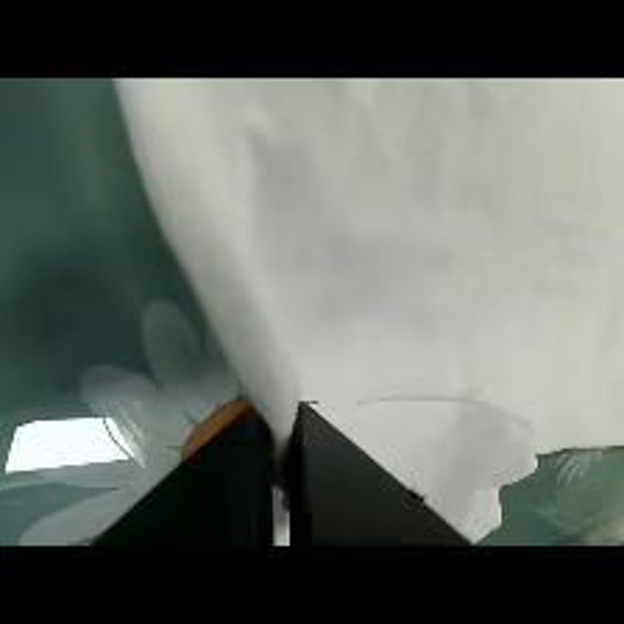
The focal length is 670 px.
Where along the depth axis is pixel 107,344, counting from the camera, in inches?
5.9in
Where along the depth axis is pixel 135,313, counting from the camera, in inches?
6.0in
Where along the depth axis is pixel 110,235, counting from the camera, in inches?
5.5in
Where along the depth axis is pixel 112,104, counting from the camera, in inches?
5.1in
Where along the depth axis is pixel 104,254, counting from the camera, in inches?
5.5in
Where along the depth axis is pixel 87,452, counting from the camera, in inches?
6.2in
